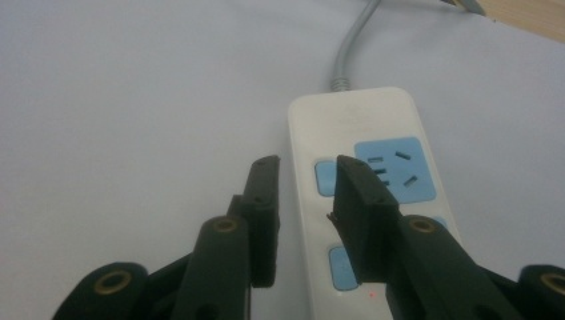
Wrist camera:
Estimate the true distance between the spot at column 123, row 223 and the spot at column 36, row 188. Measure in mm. About 62 mm
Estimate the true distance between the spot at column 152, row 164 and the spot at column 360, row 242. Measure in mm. About 145 mm
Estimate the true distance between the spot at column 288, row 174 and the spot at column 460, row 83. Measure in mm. About 137 mm
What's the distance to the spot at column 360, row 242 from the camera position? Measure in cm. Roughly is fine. About 8 cm
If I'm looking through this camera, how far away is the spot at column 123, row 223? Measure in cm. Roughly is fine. About 17 cm
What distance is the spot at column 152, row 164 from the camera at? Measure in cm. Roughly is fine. About 18 cm
